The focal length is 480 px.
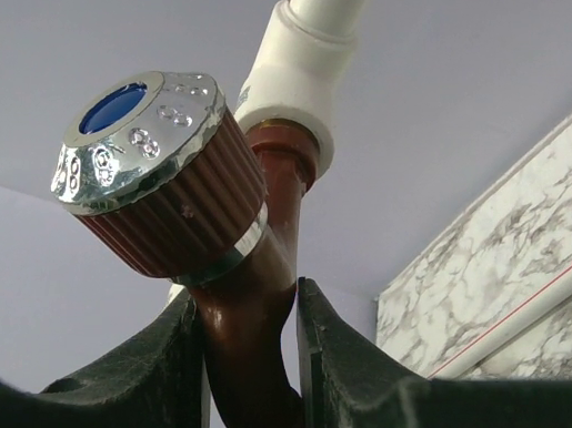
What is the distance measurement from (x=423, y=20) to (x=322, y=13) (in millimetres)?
457

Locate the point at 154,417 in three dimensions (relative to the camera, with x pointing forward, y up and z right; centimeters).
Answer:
(7.1, -3.1, -2.0)

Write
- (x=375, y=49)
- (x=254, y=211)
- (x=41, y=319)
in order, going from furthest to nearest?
1. (x=41, y=319)
2. (x=375, y=49)
3. (x=254, y=211)

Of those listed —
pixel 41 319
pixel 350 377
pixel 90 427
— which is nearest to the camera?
pixel 90 427

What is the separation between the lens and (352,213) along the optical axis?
33.78 inches

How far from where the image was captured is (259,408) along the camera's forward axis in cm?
11.1

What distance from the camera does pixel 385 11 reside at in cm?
56.3

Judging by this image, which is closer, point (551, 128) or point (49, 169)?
point (551, 128)

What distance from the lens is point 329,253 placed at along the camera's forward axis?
963 millimetres

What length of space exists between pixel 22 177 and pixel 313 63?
2.923 ft

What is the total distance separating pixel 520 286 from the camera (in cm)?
60.7

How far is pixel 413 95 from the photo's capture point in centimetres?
64.9

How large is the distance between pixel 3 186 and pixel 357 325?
774 millimetres

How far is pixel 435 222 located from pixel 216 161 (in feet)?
2.65

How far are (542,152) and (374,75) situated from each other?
251 millimetres

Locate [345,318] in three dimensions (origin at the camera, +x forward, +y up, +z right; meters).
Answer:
(1.037, -0.227, 0.129)

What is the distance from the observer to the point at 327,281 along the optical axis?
3.428ft

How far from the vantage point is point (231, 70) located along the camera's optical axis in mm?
652

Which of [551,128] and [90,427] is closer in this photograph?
[90,427]

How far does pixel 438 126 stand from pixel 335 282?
463 mm

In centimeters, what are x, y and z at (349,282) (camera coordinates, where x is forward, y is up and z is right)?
(103.9, -14.7, 13.6)

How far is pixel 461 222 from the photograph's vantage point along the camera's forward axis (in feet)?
2.63

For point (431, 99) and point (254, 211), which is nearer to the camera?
point (254, 211)
